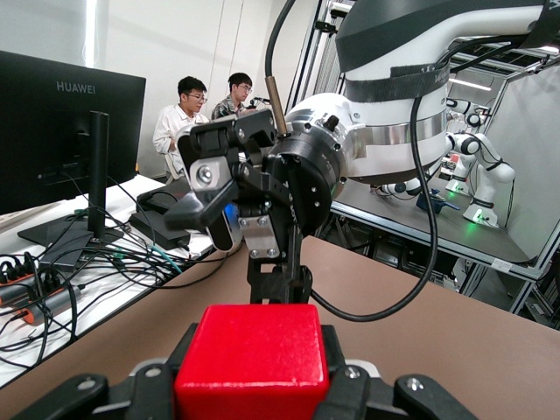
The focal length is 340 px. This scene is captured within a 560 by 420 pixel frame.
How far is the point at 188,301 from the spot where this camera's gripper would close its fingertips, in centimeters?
64.1

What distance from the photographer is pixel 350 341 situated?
2.512ft

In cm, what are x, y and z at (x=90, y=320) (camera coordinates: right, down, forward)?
(-36.4, 20.2, 63.6)

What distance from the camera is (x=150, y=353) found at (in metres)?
0.598

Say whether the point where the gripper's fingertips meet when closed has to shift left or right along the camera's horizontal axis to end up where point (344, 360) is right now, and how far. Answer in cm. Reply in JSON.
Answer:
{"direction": "right", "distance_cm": 3.3}

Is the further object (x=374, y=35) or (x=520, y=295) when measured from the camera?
(x=520, y=295)

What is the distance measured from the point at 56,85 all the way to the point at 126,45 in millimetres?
2248

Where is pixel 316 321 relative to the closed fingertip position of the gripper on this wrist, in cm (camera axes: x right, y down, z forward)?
(2.3, -2.0, -3.2)

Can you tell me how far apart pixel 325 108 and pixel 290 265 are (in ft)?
0.486

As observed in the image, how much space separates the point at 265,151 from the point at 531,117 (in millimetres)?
2909

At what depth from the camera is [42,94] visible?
0.705 m

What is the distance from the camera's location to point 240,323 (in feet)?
0.427

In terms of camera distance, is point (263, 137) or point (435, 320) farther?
point (435, 320)

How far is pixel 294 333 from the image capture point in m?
0.124

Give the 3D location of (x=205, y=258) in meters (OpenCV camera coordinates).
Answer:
(-0.216, 0.125, 0.944)

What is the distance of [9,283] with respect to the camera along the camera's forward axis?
631 millimetres

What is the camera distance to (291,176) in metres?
0.275

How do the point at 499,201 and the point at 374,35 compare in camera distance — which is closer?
the point at 374,35

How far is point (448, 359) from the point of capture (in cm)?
79.6

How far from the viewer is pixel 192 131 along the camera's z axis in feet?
0.772

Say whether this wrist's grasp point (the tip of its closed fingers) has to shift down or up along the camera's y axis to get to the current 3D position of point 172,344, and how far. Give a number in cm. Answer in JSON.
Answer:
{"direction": "down", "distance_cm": 18.2}

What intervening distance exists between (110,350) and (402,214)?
1704 millimetres

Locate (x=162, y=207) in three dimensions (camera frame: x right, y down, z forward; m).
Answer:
(-0.381, -0.019, 1.069)

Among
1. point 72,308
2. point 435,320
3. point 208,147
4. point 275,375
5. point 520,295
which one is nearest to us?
point 275,375

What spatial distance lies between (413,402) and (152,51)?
3.326 metres

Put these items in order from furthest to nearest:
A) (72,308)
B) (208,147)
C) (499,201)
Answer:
(499,201) → (72,308) → (208,147)

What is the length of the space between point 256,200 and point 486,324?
3.365 ft
